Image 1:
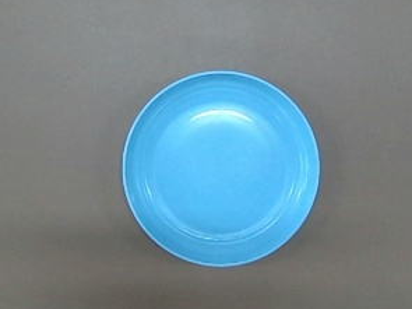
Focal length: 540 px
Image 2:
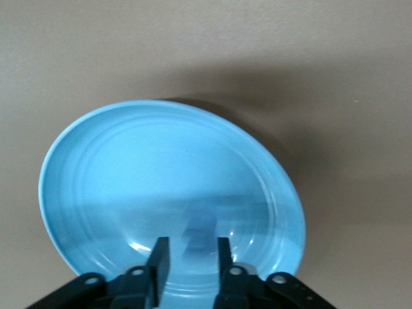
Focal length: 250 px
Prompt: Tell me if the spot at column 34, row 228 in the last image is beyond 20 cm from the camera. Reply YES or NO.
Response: YES

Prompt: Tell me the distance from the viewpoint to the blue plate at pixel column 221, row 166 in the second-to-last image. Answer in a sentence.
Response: I'd say 56.1 cm.

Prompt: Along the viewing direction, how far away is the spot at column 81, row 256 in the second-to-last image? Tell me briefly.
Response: Estimated at 57.1 cm.

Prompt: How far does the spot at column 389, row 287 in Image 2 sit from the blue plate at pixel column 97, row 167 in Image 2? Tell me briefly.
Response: Just about 25.5 cm.

